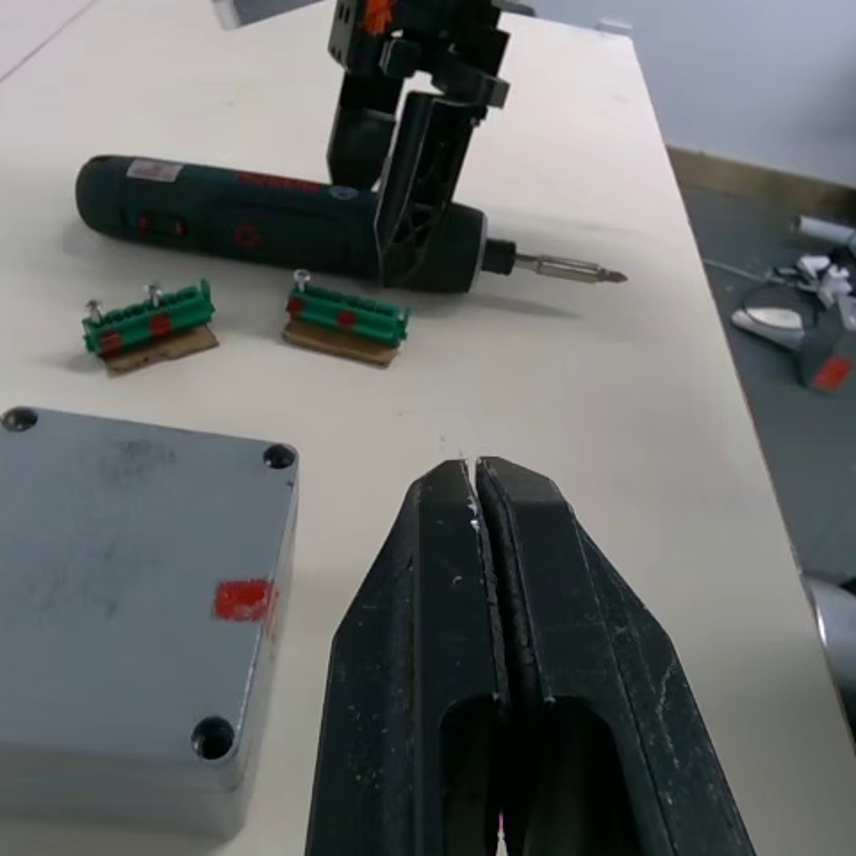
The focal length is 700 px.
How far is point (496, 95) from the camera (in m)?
0.237
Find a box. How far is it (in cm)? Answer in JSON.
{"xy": [75, 589], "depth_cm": 13.8}
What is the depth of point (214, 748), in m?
0.128
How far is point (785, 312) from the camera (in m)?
1.352
